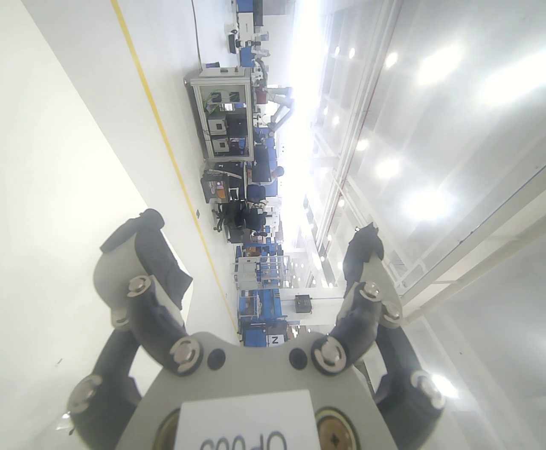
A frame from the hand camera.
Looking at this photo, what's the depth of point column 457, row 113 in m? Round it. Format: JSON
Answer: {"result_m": 3.1}
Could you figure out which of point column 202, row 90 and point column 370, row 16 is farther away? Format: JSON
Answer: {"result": "point column 370, row 16"}
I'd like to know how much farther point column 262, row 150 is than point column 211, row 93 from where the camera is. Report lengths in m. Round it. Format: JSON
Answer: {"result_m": 1.0}
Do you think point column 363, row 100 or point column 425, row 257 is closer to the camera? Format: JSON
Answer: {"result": "point column 425, row 257"}
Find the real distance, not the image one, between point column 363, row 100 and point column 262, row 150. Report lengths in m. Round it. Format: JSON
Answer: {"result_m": 3.3}
